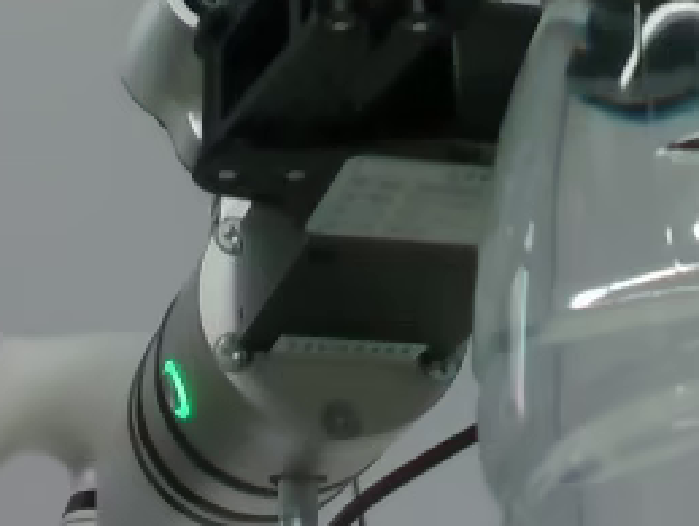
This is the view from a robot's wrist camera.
[request] I'd like the distance from the camera to the point at [74, 152]. Answer in cm. A rough figure will do. Just the number.
[reply] 76
[request] Compute the depth of the point at [6, 322] in camera coordinates. Answer in cm. A rough figure will do. Just the number.
[reply] 76
[request] camera to the point at [58, 265] distance pls
Answer in cm. A rough figure will do. Just the number.
[reply] 76
[request] Estimate depth: the point at [41, 287]. Answer in cm. A rough figure will do. Just the number.
[reply] 76
[request] Compute the norm of the vector from the point at [101, 325] to the point at [41, 287]. Answer in cm. A rough figure will do. Just the number.
[reply] 3
[request] Guess how far the point at [71, 106] is from the lens. Answer in cm. A rough figure will do. Just the number.
[reply] 75
[request] Not the pixel distance, the real one: how far is the point at [74, 55] from the point at [74, 152]? Answer in cm. A rough figure will do. Just the number.
[reply] 4
